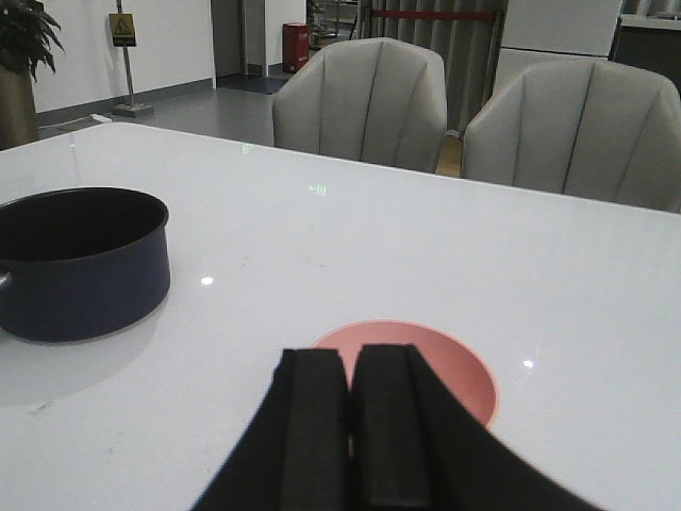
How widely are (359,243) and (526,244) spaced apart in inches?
8.69

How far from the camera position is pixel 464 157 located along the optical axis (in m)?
1.23

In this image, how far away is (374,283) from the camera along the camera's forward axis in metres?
0.58

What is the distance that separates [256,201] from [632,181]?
849mm

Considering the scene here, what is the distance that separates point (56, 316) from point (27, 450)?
12.3 cm

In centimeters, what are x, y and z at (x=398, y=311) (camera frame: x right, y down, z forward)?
(6.2, 7.0, 53.6)

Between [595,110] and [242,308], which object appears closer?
[242,308]

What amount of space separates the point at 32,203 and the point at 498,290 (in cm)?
49.6

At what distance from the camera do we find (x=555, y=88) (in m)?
1.23

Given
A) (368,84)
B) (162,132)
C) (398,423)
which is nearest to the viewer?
(398,423)

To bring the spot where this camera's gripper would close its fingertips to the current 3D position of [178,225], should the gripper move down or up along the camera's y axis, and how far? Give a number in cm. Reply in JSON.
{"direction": "up", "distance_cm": 5.6}

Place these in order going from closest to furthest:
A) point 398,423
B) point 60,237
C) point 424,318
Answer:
point 398,423 < point 424,318 < point 60,237

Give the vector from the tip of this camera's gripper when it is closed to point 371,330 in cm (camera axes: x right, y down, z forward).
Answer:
(2.4, 3.7, 29.6)

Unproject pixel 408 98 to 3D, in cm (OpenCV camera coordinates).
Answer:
(18.2, -37.3, 135.3)

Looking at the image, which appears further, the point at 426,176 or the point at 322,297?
the point at 426,176

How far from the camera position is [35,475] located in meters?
0.34

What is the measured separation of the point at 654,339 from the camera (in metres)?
0.51

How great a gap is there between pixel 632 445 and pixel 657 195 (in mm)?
878

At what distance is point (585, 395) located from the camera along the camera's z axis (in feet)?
1.43

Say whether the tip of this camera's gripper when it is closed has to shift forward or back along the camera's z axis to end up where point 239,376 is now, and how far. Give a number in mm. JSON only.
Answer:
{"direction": "forward", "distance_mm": 322}

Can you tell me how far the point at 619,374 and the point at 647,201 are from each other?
80.3cm

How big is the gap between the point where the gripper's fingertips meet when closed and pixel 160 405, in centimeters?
33.4

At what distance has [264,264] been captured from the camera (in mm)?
609

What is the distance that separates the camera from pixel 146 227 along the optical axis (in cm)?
57.4

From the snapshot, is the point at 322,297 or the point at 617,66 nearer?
the point at 322,297

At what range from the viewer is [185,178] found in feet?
2.81

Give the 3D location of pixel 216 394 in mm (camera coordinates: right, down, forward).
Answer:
(-96, 120, 418)
